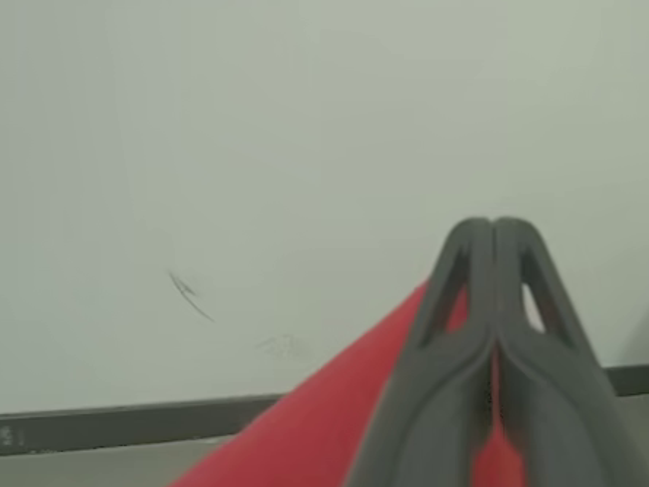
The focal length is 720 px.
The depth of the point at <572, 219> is 65.3 cm.
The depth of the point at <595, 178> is 62.7 cm.
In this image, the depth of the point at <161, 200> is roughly 60.4 cm.
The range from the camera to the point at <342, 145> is 58.9 cm.
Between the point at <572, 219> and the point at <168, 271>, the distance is 35.7 cm.
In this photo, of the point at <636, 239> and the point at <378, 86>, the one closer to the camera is the point at <378, 86>.
